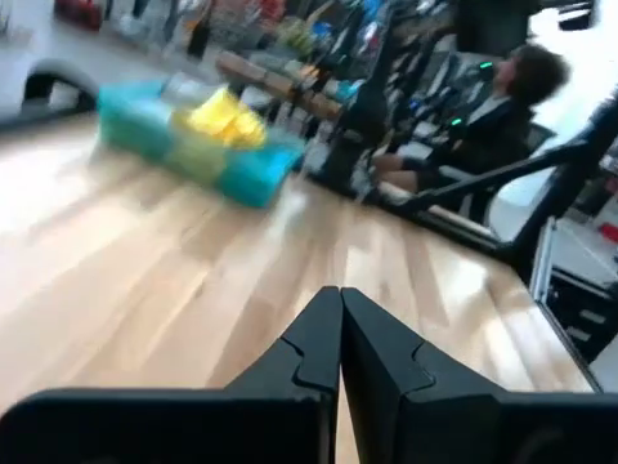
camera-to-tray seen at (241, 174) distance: 537 millimetres
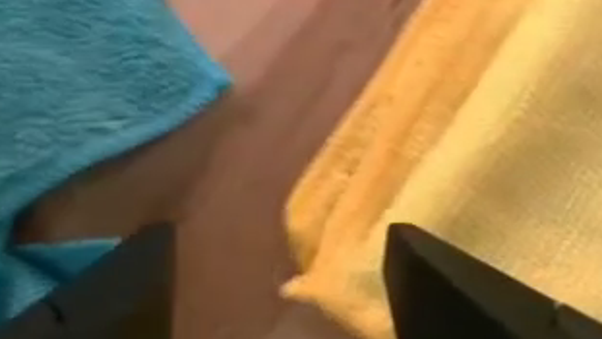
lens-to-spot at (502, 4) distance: 138 millimetres
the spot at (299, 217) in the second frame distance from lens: 146 millimetres
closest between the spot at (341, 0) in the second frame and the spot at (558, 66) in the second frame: the spot at (558, 66) in the second frame
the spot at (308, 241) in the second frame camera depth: 144 millimetres
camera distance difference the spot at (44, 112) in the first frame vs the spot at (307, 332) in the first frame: 444 millimetres
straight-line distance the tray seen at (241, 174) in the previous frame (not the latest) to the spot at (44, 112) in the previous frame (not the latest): 258 millimetres
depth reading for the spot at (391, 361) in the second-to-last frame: 66 millimetres
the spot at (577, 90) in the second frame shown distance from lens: 133 millimetres
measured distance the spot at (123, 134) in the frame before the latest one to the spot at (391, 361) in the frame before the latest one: 561 millimetres
